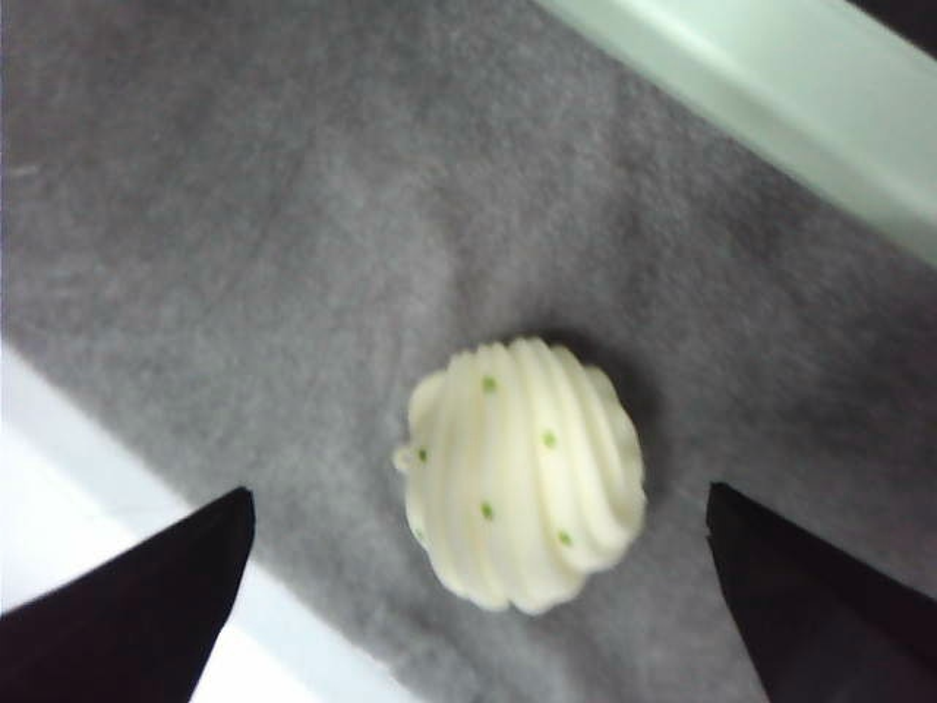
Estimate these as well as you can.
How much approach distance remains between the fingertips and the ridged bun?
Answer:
1.2 centimetres
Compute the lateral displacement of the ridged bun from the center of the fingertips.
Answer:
0.9 centimetres right
